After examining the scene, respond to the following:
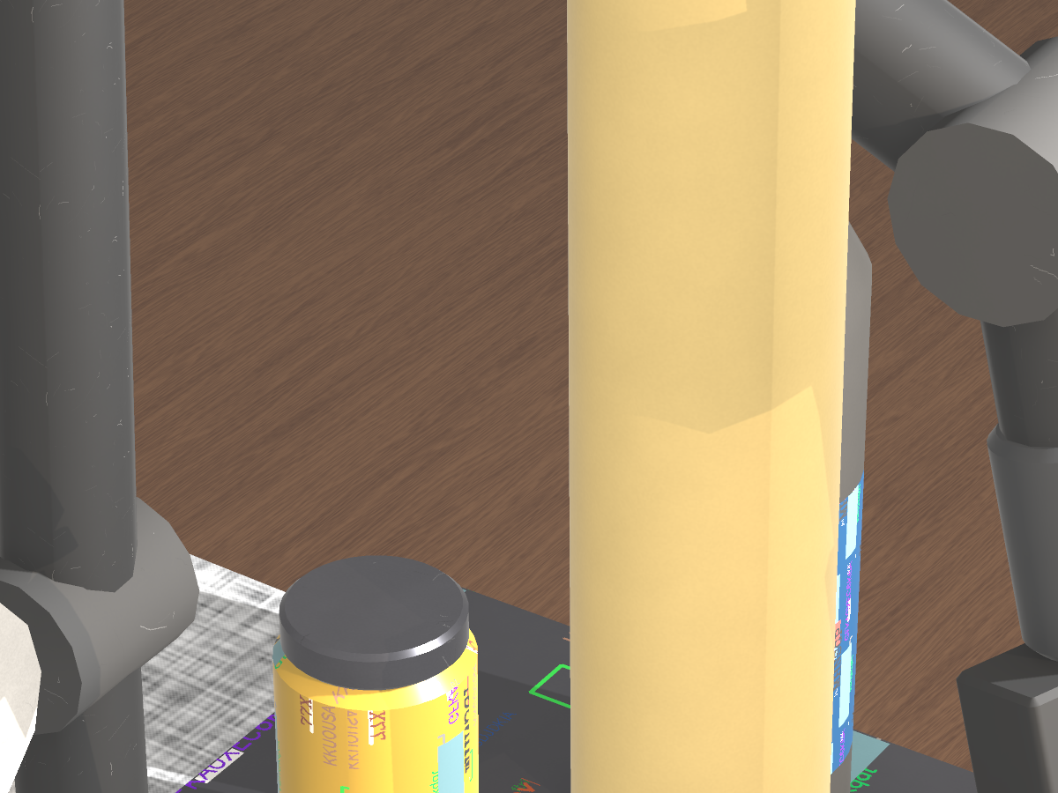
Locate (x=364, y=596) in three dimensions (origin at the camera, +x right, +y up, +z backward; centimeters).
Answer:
(-5.7, -6.9, -150.8)

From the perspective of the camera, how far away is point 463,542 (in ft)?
9.832

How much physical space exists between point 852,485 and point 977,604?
1440 millimetres

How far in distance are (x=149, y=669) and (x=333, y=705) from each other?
0.219 metres

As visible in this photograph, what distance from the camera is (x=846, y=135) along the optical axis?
863mm

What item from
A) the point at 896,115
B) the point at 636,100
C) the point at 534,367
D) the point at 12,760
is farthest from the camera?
the point at 534,367

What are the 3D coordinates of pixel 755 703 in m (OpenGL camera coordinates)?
(0.047, -0.064, -0.911)

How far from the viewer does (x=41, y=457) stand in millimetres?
1397

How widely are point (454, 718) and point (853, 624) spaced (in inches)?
5.85

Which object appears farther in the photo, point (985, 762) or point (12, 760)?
point (12, 760)

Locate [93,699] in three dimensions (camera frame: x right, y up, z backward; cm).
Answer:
(-14.3, -9.9, -143.1)

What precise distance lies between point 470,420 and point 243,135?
0.484 meters

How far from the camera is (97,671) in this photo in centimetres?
142.4

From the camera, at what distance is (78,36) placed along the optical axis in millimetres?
1320

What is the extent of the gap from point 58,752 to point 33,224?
0.203 meters

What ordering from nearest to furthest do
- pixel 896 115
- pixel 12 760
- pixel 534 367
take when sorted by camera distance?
pixel 896 115, pixel 12 760, pixel 534 367

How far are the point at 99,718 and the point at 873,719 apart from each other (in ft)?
4.636

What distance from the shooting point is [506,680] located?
1.681m

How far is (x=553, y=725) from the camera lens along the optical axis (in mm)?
1656

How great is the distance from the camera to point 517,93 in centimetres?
358.1

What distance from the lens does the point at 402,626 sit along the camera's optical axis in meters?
1.492

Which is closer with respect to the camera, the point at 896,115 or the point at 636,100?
the point at 636,100
